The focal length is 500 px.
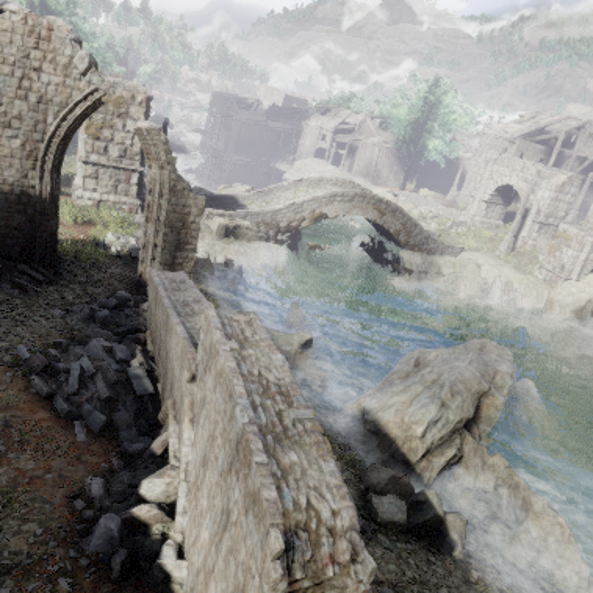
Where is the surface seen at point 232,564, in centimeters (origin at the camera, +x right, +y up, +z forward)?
(-59, -246, 457)

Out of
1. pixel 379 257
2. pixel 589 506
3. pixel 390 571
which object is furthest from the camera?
pixel 379 257

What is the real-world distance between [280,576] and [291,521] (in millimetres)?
467

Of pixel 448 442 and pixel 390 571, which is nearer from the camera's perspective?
pixel 390 571

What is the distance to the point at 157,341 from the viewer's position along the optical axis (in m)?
11.2

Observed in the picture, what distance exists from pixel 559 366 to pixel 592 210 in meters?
15.5

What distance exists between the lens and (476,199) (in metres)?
42.7

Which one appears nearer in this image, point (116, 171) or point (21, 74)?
point (21, 74)

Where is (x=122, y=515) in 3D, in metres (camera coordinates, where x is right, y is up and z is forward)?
(-2.31, -2.93, 6.62)

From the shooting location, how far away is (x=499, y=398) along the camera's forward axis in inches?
548

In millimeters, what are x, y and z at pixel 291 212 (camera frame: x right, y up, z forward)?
(-287, 5220, 31174)

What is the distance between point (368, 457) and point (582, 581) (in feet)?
16.5

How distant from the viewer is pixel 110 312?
13262 millimetres

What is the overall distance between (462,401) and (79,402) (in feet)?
29.6

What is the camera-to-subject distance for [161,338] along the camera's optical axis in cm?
1044

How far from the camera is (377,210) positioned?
33.4 metres

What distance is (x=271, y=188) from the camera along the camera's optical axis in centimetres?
3398

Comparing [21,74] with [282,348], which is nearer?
[21,74]

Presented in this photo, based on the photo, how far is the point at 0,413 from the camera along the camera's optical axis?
8.66 meters

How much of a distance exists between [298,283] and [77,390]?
19012 millimetres

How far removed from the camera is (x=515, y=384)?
61.5ft

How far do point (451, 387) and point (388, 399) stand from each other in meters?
1.76

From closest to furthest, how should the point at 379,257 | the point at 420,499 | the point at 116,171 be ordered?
the point at 420,499 → the point at 116,171 → the point at 379,257
